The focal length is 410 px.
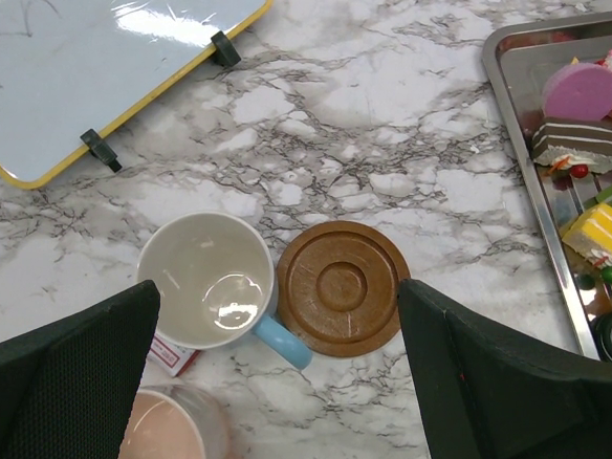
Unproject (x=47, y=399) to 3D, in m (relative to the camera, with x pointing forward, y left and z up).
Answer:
(0.081, 0.052, -0.034)

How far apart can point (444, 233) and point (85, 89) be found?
32.9 cm

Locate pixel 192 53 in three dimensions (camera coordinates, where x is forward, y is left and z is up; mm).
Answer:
(377, 104, 161)

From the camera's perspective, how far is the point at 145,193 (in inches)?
14.49

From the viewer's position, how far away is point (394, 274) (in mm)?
328

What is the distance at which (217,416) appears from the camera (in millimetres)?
277

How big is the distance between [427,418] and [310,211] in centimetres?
25.1

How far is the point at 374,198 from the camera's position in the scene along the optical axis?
0.360 meters

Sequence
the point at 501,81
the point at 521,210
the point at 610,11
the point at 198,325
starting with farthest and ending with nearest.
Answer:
the point at 610,11, the point at 501,81, the point at 521,210, the point at 198,325

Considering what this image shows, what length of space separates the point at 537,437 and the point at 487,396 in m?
0.016

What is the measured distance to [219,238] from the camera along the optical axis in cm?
27.9

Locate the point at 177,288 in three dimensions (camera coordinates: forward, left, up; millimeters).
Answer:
(286, 90, -42)

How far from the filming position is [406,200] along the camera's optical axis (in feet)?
1.176

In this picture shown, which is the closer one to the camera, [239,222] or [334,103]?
[239,222]

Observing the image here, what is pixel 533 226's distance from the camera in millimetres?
347

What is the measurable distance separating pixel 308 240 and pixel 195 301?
0.102 metres

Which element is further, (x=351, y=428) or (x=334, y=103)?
(x=334, y=103)

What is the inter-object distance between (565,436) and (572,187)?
36.0 centimetres

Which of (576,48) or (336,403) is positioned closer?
(336,403)

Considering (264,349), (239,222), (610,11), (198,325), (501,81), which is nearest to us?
(239,222)

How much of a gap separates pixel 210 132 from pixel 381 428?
0.293 metres

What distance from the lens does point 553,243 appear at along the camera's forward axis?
0.331 metres

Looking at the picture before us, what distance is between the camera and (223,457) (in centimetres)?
26.1
